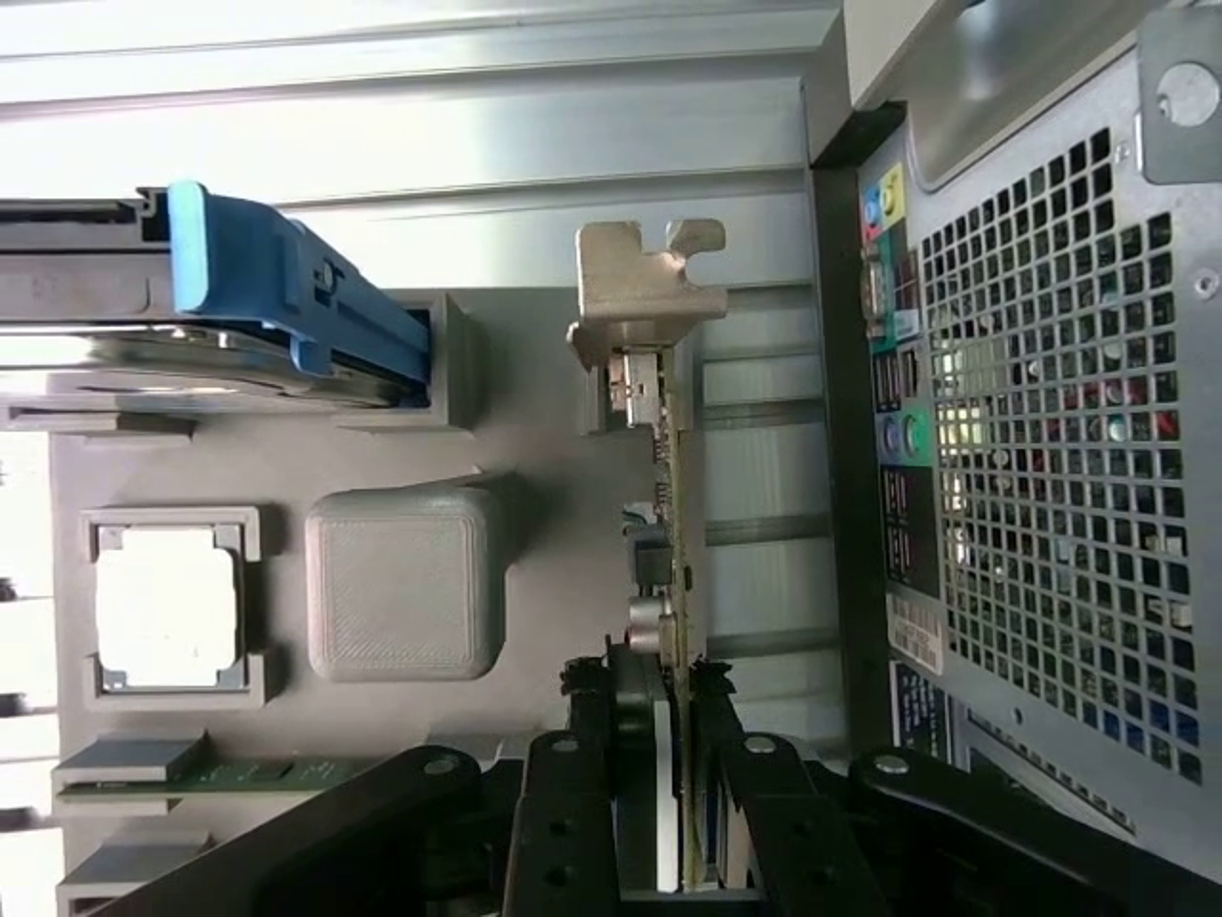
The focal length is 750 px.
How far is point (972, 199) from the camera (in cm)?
17.2
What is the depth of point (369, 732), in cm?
25.2
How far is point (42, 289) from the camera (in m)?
0.101
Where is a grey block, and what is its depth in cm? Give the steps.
Location: (405, 564)
Endpoints: (307, 585), (502, 579)
Span in pixels = √((502 - 307)² + (585 - 579)²) = 195 px
Physical span ≈ 2.9 cm
Distance from the camera = focal length · physical span / span in pixels = 750 · 2.9 / 195 = 11.2 cm
